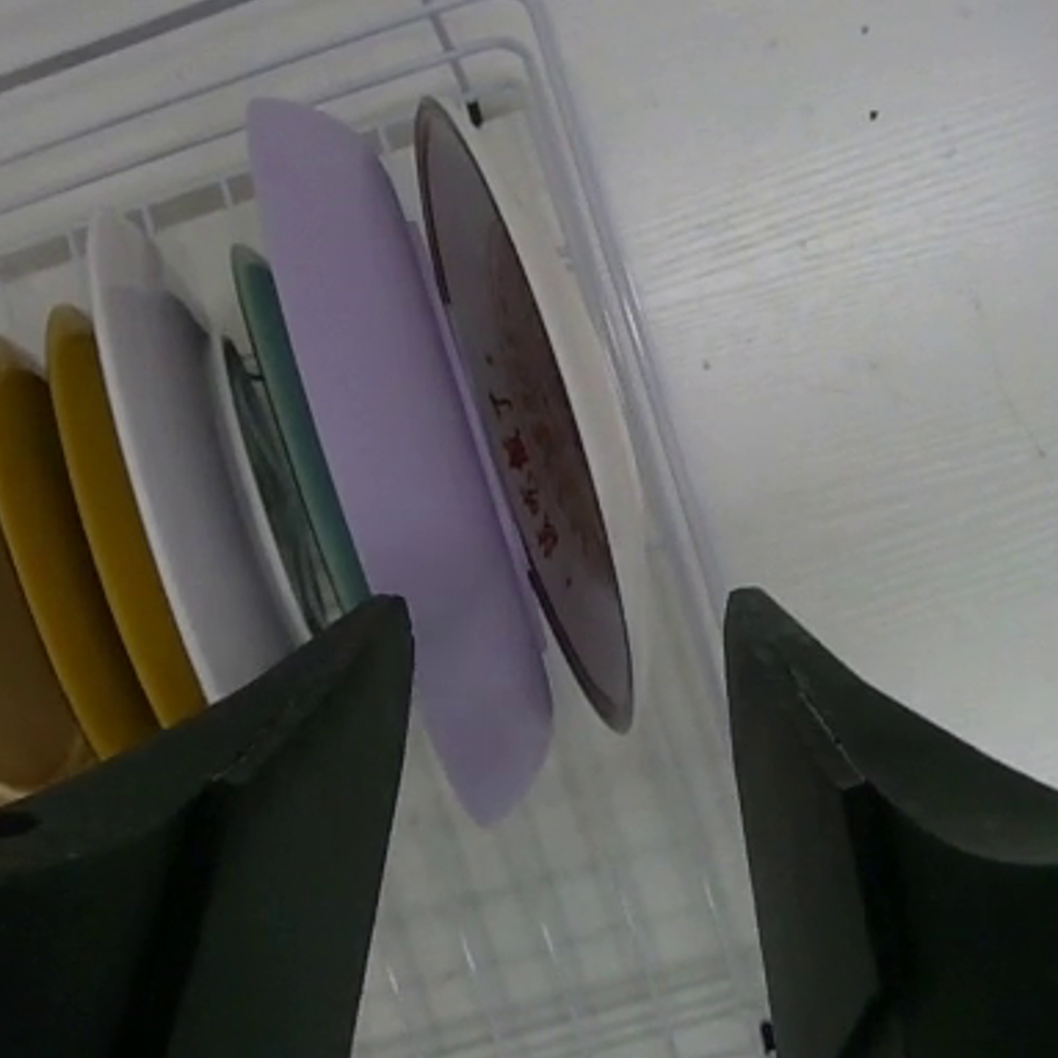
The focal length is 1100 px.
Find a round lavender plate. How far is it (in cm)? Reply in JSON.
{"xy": [412, 479], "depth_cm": 21.6}
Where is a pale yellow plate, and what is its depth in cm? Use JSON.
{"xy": [12, 407], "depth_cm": 27.8}
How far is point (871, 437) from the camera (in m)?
0.395
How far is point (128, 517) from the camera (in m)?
0.259
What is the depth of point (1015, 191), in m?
0.387
